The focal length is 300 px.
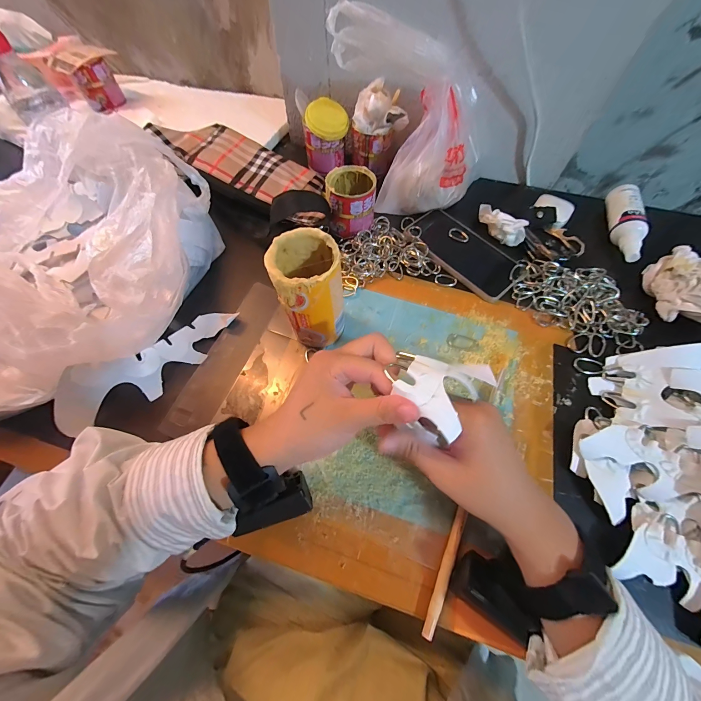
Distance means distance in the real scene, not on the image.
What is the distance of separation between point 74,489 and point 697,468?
52.9cm

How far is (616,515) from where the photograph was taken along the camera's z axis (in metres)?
0.278

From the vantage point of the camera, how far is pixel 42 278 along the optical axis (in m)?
0.347

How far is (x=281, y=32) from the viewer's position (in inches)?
17.33

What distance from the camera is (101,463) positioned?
0.780 ft

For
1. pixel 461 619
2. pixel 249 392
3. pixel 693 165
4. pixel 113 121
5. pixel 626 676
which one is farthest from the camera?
pixel 693 165

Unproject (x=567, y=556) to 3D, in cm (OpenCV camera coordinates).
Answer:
(14.3, 13.6, 19.8)

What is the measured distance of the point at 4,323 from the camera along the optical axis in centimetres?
29.3

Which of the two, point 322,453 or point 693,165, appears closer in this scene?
point 322,453

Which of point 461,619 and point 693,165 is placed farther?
point 693,165

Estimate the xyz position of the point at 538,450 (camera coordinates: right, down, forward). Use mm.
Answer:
(193, 103, 310)

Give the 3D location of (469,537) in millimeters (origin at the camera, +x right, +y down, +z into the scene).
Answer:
(110, 172, 277)

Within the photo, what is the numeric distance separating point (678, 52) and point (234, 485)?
2.479 ft

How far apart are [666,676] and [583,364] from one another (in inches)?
10.29

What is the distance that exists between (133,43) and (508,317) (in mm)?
926

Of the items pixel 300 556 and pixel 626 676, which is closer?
pixel 626 676

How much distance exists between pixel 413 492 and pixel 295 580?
8.27 inches

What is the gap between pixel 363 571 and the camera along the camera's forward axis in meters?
0.264

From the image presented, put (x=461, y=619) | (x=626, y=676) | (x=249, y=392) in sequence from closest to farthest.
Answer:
(x=626, y=676) < (x=461, y=619) < (x=249, y=392)

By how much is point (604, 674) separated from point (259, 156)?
66.1 cm

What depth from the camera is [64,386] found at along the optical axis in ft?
0.968

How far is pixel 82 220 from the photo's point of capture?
0.408 m

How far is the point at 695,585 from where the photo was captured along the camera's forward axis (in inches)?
9.96
